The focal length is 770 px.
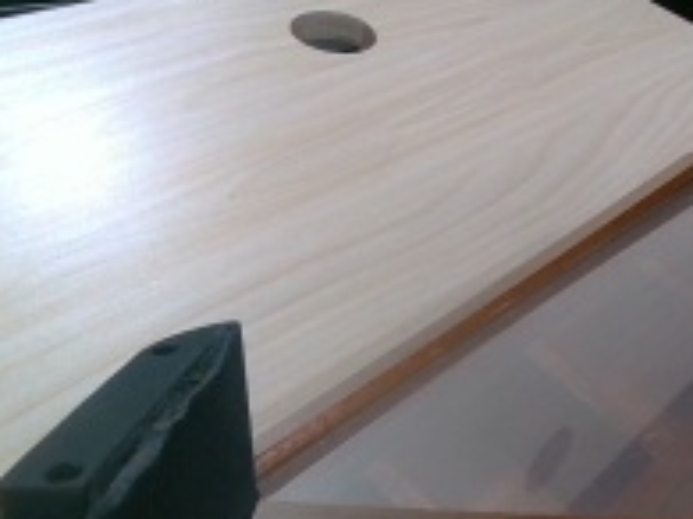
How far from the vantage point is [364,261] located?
32.2cm

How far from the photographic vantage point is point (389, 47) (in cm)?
45.8

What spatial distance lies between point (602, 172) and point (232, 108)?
188 millimetres

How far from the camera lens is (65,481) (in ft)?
0.221

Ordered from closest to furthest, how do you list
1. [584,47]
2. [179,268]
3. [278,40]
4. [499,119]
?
1. [179,268]
2. [499,119]
3. [278,40]
4. [584,47]

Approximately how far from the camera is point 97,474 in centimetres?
6.8

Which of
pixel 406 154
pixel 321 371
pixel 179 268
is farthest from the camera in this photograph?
pixel 406 154

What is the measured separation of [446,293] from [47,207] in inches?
6.37

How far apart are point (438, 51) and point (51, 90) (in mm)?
209

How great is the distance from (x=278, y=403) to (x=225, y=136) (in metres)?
0.156

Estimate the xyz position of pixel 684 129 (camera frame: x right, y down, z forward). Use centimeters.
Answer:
(19.5, -7.6, 42.9)

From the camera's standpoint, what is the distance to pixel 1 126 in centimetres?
36.6

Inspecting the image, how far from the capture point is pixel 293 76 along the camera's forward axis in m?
0.424

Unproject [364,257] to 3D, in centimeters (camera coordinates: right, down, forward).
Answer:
(0.8, 0.0, 32.3)

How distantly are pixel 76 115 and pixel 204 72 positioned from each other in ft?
0.231

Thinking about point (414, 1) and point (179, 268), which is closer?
point (179, 268)

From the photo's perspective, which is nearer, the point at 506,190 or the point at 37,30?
the point at 506,190

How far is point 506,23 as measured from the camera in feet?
1.642

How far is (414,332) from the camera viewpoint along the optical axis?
29.5cm

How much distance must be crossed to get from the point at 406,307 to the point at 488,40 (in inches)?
9.56

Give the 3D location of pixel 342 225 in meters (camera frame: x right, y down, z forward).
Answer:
(0.000, -0.014, 0.337)

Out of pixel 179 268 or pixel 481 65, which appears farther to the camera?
pixel 481 65

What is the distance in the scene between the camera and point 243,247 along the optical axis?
1.055 feet
